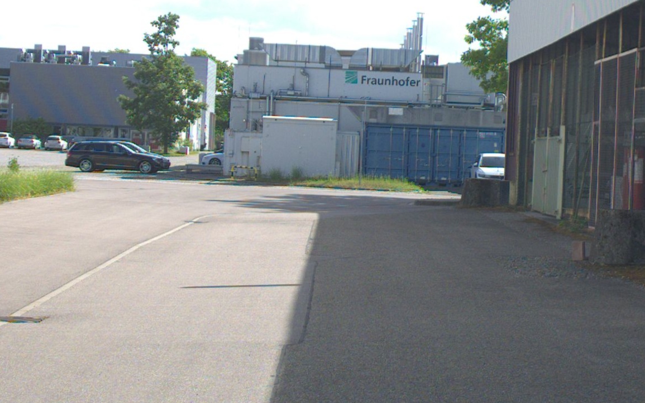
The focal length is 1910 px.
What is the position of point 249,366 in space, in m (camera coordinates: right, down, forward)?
(-0.50, 1.12, 13.12)

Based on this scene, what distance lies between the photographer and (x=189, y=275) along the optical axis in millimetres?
22550

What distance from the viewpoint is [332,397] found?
11513 millimetres

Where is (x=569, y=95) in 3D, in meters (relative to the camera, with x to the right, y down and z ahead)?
(5.70, -2.43, 44.18)

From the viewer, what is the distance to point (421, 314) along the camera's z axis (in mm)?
17649

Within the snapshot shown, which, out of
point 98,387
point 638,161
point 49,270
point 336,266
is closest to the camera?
point 98,387

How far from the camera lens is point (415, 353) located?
555 inches

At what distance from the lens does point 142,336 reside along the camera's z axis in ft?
50.7

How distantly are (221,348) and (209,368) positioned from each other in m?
1.21

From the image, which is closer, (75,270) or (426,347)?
(426,347)

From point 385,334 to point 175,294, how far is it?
4.84 meters

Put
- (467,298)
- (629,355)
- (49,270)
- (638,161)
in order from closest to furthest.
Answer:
(629,355) < (467,298) < (49,270) < (638,161)

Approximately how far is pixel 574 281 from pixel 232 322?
691 cm

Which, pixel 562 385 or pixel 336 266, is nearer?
pixel 562 385

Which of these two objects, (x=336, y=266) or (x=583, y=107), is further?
(x=583, y=107)

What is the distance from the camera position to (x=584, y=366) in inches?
528

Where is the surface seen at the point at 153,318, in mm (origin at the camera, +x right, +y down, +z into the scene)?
(-1521, 1048, 17220)

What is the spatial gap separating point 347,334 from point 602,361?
241 centimetres

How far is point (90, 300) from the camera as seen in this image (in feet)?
62.7

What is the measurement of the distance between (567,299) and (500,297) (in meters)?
0.69

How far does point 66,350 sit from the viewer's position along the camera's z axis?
14.4 metres

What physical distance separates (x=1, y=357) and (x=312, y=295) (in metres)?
6.32

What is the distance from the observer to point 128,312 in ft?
58.5
